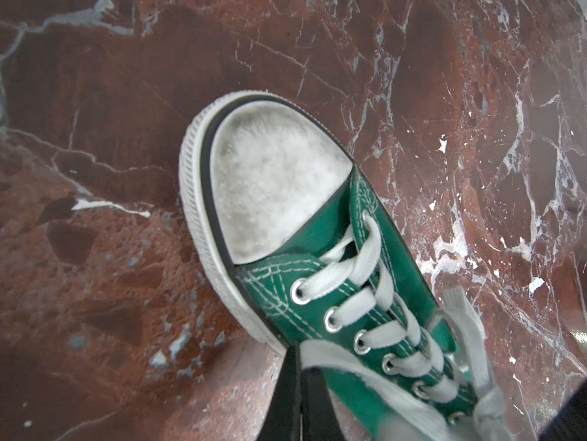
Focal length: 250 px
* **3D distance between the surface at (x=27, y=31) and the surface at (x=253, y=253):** 12.5 centimeters
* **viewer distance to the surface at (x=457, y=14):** 22.3 centimeters
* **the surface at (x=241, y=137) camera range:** 8.9 centimeters
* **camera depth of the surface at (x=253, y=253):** 8.9 centimeters
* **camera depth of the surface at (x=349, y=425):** 13.8 centimeters
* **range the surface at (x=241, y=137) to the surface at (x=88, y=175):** 7.0 centimeters
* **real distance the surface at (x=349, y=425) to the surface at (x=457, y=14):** 32.2 centimeters
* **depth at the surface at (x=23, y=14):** 10.4 centimeters
